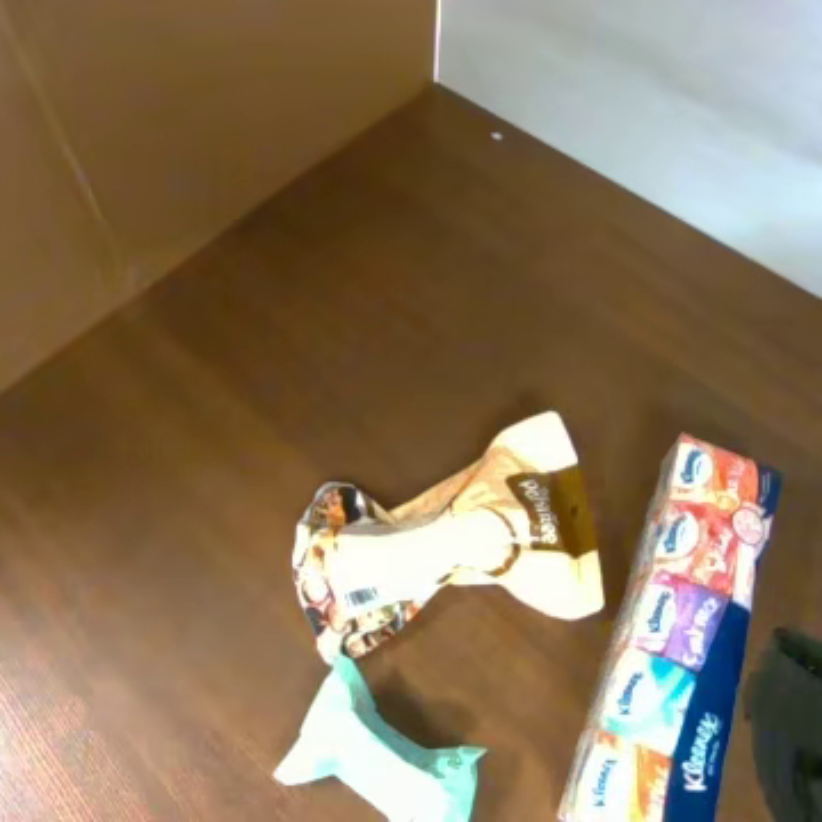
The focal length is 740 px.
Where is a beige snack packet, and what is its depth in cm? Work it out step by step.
Location: (494, 528)
Edges: (294, 569), (588, 510)
Size in the image = √((588 − 294)² + (569 − 510)²) = 300 px
Actual size ≈ 21.5 cm
Depth = focal length × actual size / size in the image = 740 × 21.5 / 300 = 53.0 cm
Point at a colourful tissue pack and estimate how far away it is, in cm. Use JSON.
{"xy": [656, 731], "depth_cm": 43.2}
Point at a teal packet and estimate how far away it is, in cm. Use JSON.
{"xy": [414, 779], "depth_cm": 43.1}
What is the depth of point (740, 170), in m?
0.634
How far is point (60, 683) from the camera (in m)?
0.511
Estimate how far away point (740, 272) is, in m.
0.677
